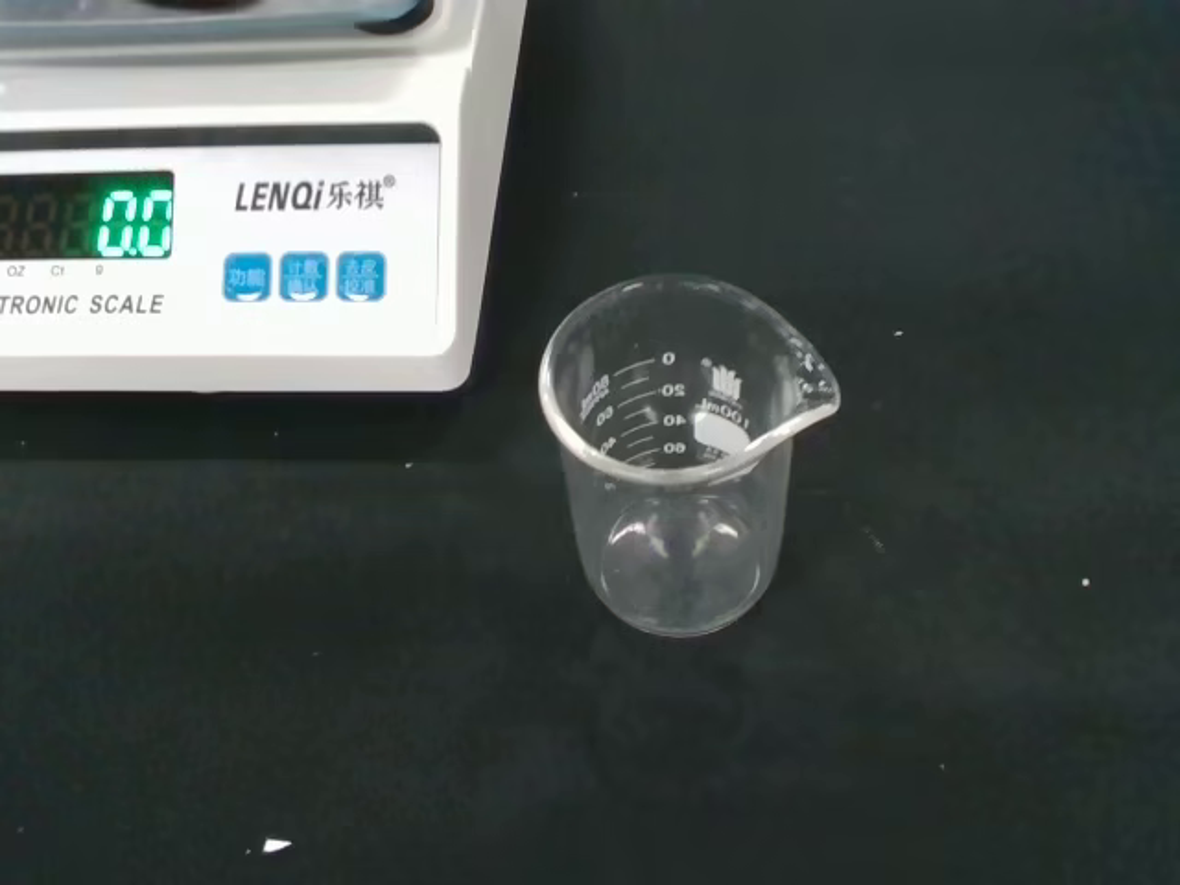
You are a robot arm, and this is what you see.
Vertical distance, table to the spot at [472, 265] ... 2.2 cm
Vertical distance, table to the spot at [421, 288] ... 2.9 cm
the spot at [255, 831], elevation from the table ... 0.0 cm
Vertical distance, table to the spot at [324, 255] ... 3.3 cm
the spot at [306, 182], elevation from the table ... 4.3 cm
